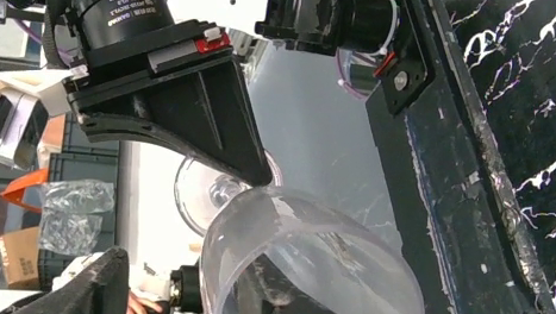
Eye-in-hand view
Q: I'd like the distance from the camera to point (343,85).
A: 0.694 m
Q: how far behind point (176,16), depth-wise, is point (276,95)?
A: 0.398 m
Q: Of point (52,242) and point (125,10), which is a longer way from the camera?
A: Point (52,242)
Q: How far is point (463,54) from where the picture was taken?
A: 0.488 m
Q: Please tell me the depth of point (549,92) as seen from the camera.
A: 0.397 m
